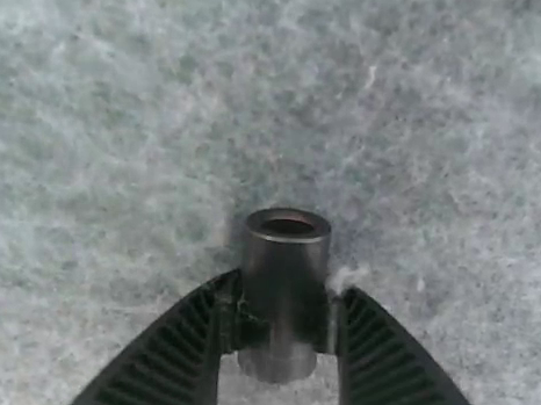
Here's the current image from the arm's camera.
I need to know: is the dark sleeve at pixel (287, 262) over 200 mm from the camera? no
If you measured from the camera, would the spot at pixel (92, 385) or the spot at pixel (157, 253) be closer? spot at pixel (92, 385)
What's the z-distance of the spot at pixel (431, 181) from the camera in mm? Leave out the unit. 118
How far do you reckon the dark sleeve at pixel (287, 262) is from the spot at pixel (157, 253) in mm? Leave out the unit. 38
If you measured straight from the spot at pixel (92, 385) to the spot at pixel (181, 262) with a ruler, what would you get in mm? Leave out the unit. 42
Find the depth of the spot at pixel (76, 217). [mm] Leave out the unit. 125
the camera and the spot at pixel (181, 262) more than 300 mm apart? no
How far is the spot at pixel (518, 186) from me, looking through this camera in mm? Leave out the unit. 118
